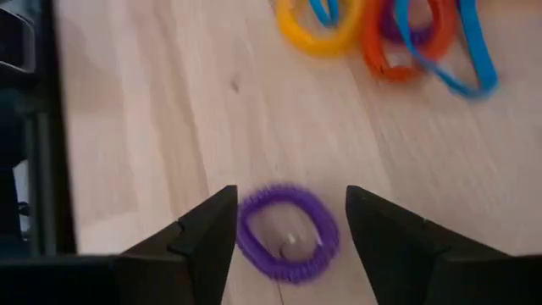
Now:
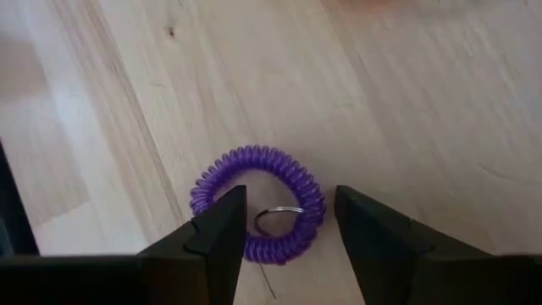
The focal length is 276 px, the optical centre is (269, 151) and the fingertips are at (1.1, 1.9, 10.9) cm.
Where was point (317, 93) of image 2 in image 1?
[342, 147]
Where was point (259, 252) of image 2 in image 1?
[278, 272]
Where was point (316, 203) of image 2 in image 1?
[332, 236]
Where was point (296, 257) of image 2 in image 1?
[311, 280]
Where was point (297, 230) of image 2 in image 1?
[314, 258]
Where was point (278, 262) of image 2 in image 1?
[294, 281]
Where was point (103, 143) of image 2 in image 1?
[160, 164]
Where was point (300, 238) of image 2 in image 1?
[315, 264]
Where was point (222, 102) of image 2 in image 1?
[266, 143]
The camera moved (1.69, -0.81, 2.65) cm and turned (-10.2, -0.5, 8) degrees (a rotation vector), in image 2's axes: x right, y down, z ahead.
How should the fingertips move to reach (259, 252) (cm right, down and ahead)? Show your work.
Same point in image 1: (278, 272)
Lens distortion: small
With the camera's turn undone = (278, 272) rotated by (10.2, 0.5, -8) degrees = (292, 215)
Disparity in y = 215 - 252 = -37 px
Pixels from centre = 215 - 151 = 64 px
Depth = (focal length × move down - pixels from centre × move ahead) / disparity = (276 × (-0.81) - 64 × 2.65) / (-37) = (-223.56 - 169.6) / (-37) = -393.16 / (-37) = 10.6 cm
Right of the camera = (x - centre x) × depth / focal length = (259 - 269) × 10.6 / 276 = -0.4 cm
Down from the camera = (y - centre y) × depth / focal length = (252 - 151) × 10.6 / 276 = 3.9 cm
From the fingertips = (right, down, depth) - fingertips = (-0.4, 3.9, 10.6) - (1.1, 1.9, 10.9) = (-1.5, 2.0, -0.3) cm
Would the fingertips close on that exact spot? no
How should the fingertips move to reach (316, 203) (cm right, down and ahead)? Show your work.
Same point in image 1: (332, 236)
Lens distortion: small
With the camera's turn undone = (332, 236) rotated by (10.2, 0.5, -8) degrees = (340, 175)
Disparity in y = 175 - 203 = -28 px
Pixels from centre = 175 - 151 = 24 px
Depth = (focal length × move down - pixels from centre × move ahead) / disparity = (276 × (-0.81) - 24 × 2.65) / (-28) = (-223.56 - 63.6) / (-28) = -287.16 / (-28) = 10.3 cm
Right of the camera = (x - centre x) × depth / focal length = (316 - 269) × 10.3 / 276 = 1.8 cm
Down from the camera = (y - centre y) × depth / focal length = (203 - 151) × 10.3 / 276 = 1.9 cm
From the fingertips = (right, down, depth) - fingertips = (1.8, 1.9, 10.3) - (1.1, 1.9, 10.9) = (0.7, 0.0, -0.6) cm
Would the fingertips close on that exact spot? yes
